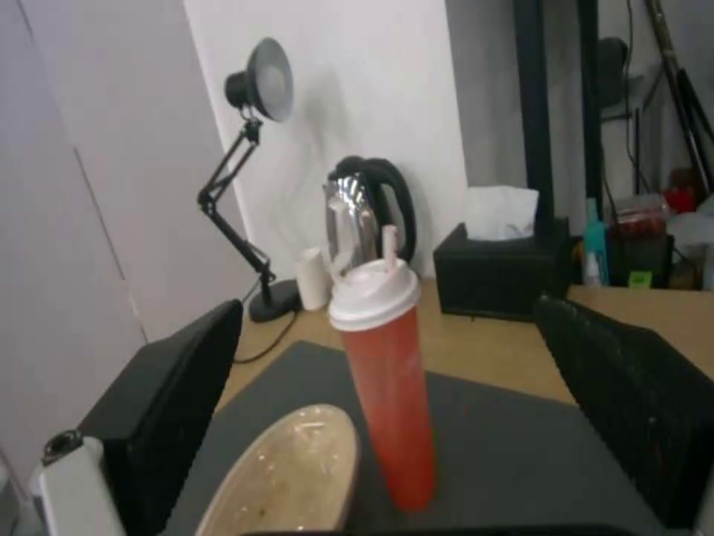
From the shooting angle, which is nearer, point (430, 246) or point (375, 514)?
point (375, 514)

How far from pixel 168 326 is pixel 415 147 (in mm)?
939

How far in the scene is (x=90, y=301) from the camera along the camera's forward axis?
1.081 meters

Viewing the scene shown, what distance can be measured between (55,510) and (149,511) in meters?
0.019

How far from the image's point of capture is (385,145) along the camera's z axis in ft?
2.632

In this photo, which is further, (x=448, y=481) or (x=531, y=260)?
(x=531, y=260)

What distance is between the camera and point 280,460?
419mm

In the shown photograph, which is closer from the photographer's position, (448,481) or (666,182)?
(448,481)

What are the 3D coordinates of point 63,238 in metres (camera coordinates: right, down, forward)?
(-0.847, -0.070, 1.026)

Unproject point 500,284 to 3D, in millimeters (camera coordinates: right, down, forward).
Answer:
(234, 16, 597)

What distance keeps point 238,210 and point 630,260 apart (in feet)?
4.013

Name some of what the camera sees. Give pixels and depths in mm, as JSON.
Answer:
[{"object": "cup", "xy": [388, 379], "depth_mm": 333}]

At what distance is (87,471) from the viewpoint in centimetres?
6.7

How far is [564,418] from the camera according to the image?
422 millimetres

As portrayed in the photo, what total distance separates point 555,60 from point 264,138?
830 millimetres

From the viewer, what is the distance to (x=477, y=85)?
70.2 centimetres

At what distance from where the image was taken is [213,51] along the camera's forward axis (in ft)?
3.560

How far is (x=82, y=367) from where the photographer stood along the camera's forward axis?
1095 millimetres
